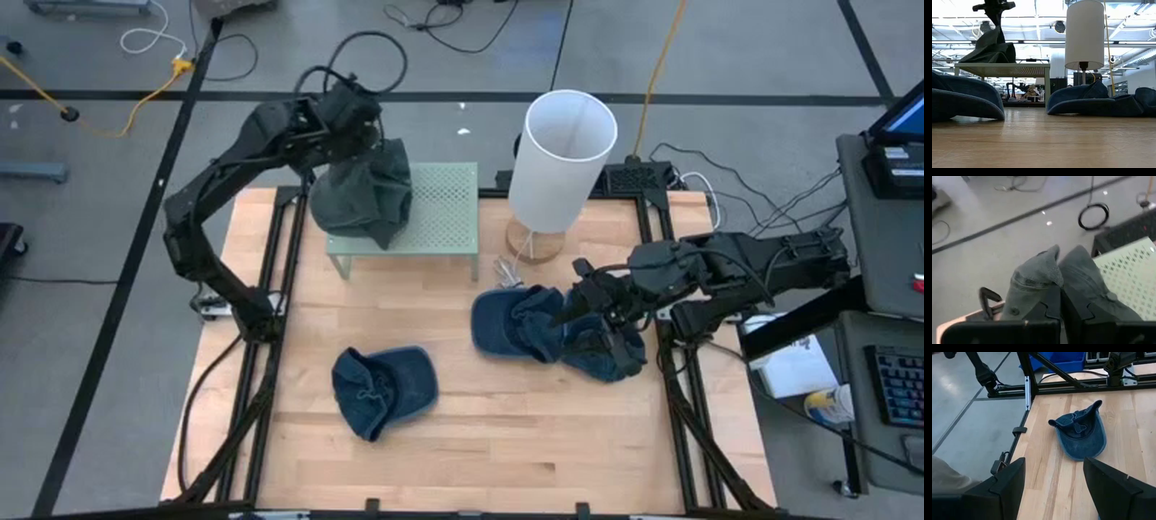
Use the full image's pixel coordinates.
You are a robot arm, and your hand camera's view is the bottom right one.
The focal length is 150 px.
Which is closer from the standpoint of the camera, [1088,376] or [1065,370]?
[1088,376]

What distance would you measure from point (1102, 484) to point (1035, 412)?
62.9 centimetres

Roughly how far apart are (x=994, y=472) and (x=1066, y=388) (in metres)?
0.504

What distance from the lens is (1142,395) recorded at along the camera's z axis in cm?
60.9

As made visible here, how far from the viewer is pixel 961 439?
203.9 cm

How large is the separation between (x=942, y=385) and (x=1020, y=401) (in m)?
2.291

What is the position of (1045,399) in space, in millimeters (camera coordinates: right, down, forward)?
(8, -179, 736)

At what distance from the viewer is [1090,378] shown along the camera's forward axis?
0.746 m

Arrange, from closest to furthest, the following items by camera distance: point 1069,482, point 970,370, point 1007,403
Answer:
point 1069,482, point 1007,403, point 970,370

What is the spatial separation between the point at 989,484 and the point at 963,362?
4.876 metres

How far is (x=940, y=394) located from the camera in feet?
10.019

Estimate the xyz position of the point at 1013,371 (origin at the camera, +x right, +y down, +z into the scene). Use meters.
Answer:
(-0.611, -1.290, 2.975)

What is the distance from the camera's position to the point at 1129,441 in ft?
1.619

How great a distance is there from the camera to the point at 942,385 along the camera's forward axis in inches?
130.76

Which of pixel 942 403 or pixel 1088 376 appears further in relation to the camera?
pixel 942 403

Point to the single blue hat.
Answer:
(1081, 428)

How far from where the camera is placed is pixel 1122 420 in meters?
0.552

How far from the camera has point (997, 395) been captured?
0.833 m
